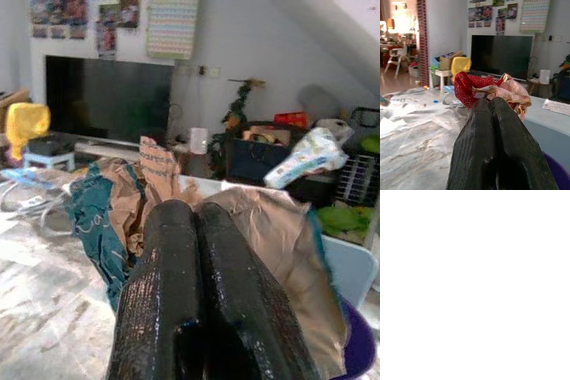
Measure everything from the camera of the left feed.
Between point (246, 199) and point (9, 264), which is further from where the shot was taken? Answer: point (9, 264)
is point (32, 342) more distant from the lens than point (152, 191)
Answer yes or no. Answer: yes
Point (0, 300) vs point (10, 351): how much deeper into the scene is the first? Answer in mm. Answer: ~200mm
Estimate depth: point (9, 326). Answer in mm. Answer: ~1132mm
